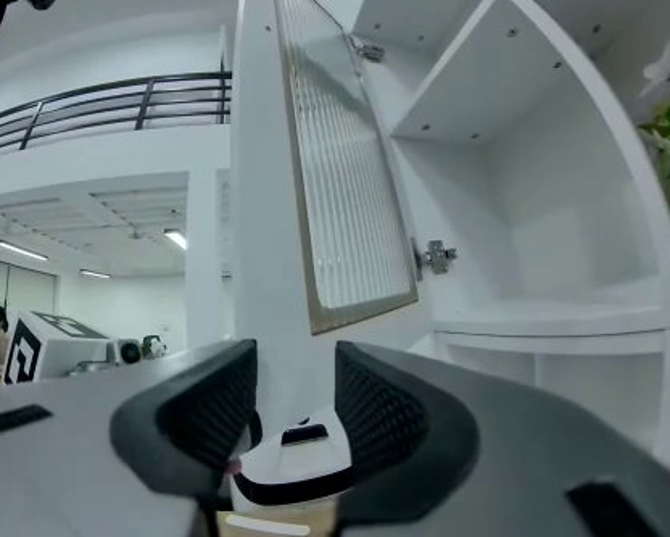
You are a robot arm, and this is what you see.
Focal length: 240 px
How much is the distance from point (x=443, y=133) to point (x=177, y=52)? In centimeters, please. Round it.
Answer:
That's roughly 347cm.
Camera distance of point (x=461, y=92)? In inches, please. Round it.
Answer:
About 11in from the camera.
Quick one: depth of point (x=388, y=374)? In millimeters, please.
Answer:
It's roughly 79mm from the lens.
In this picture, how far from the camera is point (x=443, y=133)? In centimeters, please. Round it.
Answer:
It's roughly 39cm from the lens.
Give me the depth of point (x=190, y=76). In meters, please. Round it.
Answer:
Close to 1.81m.
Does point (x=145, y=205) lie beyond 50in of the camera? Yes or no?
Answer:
Yes
